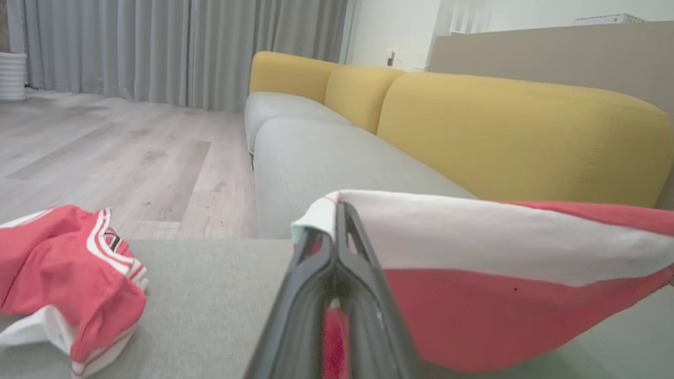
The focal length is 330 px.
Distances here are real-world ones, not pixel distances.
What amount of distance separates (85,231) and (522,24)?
6.368 feet

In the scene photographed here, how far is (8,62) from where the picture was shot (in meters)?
2.26

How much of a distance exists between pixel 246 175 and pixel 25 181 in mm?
913

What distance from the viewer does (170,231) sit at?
111.4 cm

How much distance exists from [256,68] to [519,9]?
6.303ft

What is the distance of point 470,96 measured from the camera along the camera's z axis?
3.489 ft

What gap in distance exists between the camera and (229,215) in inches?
51.23

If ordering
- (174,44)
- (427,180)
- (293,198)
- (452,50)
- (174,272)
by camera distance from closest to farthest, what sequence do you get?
1. (174,272)
2. (293,198)
3. (427,180)
4. (452,50)
5. (174,44)

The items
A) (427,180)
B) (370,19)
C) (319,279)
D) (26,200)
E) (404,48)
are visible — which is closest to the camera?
(319,279)

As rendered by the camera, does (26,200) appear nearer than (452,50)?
Yes

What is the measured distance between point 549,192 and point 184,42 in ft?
11.51

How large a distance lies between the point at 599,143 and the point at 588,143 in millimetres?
19

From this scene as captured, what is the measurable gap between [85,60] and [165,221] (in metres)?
2.96

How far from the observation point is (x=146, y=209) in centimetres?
123.3

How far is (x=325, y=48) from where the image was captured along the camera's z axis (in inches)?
142.29

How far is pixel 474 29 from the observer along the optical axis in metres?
1.86

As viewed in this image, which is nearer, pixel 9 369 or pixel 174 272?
pixel 9 369

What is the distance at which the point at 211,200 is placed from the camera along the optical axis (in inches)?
54.76

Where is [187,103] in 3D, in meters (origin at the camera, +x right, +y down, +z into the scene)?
(-1.577, -0.912, 3.428)

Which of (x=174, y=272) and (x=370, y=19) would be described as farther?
(x=370, y=19)

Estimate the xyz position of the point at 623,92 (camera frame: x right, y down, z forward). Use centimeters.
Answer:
(79.4, -26.9, 88.9)

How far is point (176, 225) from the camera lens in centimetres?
116.4

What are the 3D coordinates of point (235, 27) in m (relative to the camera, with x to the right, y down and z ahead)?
(-1.034, -1.648, 3.297)
